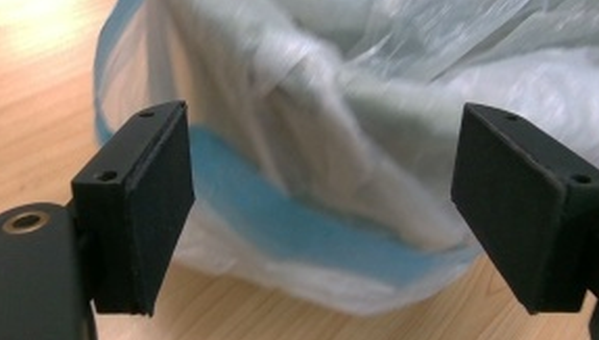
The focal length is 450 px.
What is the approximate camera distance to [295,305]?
0.29 metres

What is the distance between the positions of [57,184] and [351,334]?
0.22 m

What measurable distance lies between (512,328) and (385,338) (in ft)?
0.30

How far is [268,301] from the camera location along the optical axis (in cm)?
29.1

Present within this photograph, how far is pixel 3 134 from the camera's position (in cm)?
32.0

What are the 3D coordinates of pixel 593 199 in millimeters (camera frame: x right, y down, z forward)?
(49, 5, 76)

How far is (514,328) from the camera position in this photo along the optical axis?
31.2cm

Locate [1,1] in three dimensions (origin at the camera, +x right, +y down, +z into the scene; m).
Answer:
(-0.268, -0.152, 0.396)

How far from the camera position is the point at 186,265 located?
0.29 meters

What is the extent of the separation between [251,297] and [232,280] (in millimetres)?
16

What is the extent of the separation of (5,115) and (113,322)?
18.0 centimetres

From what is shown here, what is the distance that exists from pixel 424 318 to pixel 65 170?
10.42 inches

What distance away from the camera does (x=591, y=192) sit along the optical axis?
75mm

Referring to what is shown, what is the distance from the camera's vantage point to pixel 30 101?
0.34 m

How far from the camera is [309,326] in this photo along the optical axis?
11.29 inches

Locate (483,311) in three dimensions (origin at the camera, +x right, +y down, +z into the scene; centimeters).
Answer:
(12.6, 9.7, 31.5)

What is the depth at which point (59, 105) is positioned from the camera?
34.4 cm
